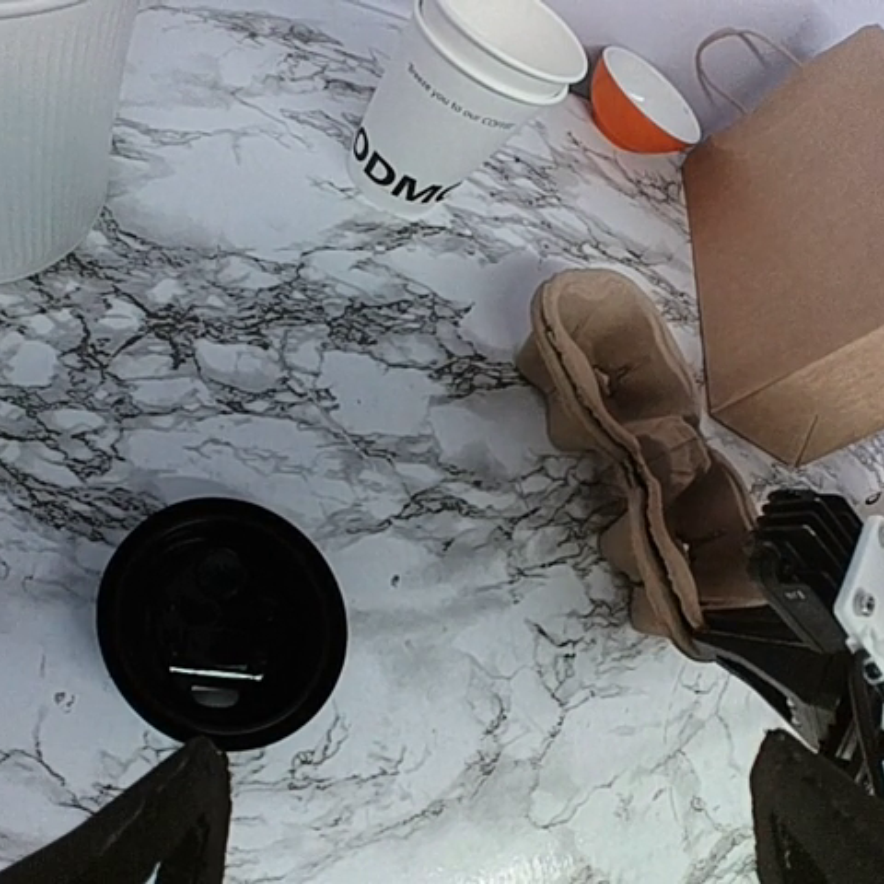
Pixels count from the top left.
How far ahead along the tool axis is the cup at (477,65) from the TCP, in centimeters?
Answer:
approximately 22.2cm
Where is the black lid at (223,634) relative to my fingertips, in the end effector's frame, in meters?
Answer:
left 0.097m; down 0.060m; forward 0.100m
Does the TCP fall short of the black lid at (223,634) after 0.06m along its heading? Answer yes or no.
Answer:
yes
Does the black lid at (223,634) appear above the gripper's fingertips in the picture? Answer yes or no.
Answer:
yes
